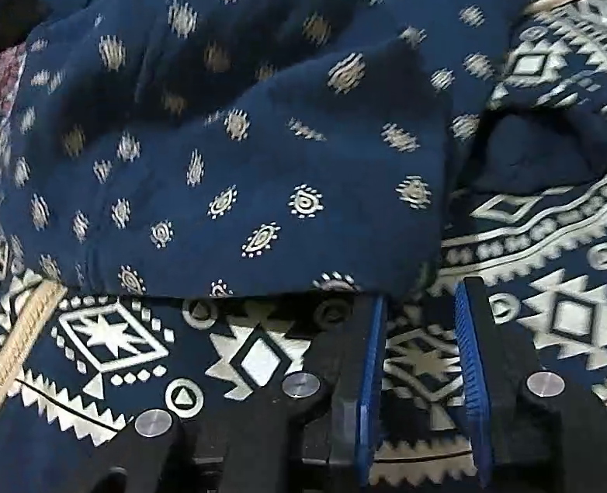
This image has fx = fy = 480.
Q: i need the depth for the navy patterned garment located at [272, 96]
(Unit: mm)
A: Approx. 141 mm.
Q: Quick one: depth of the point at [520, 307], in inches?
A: Approx. 5.8 in.
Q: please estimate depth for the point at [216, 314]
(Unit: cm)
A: Approx. 15.2 cm.
